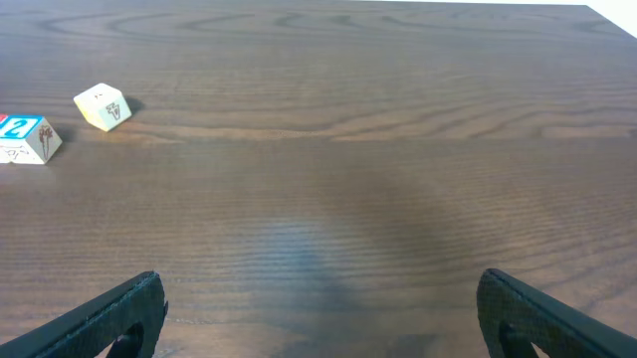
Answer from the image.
**Question:** Determine the physical width of the block at (101, 102). Tell me briefly.
**Answer:** It's about 4.1 centimeters across.

